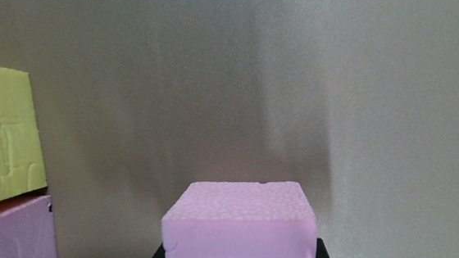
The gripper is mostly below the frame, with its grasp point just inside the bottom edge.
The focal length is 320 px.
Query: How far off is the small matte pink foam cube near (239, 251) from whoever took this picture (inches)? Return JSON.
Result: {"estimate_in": 4.6}
